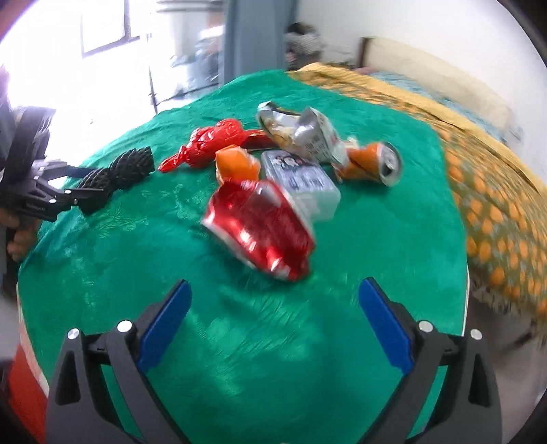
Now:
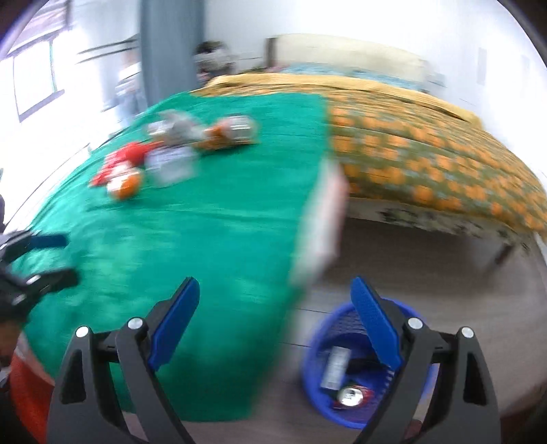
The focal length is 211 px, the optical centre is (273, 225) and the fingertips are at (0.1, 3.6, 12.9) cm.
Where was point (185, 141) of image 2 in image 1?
[316, 157]
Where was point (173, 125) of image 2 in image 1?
[317, 134]
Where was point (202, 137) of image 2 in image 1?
[345, 160]
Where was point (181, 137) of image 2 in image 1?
[318, 152]
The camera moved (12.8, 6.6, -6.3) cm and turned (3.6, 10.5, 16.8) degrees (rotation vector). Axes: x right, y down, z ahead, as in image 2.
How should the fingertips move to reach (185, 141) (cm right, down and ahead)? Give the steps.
In image 1: (316, 157)
Lens distortion: too large to triangulate
Depth by eye ≈ 28.4 cm
Right of the camera ≈ -13.5 cm
Down from the camera ≈ -12.8 cm
Offset = (right, down, depth) − fingertips = (-13.5, -12.8, 28.4) − (0.1, 3.6, 12.9) = (-13.6, -16.4, 15.5) cm
Between the fingers? no
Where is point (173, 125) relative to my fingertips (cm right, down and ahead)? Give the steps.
In image 1: (317, 134)
Lens distortion: too large to triangulate
Depth by eye ≈ 25.4 cm
Right of the camera ≈ -14.4 cm
Down from the camera ≈ -14.5 cm
Offset = (right, down, depth) − fingertips = (-14.4, -14.5, 25.4) − (0.1, 3.6, 12.9) = (-14.5, -18.1, 12.5) cm
Between the fingers? no
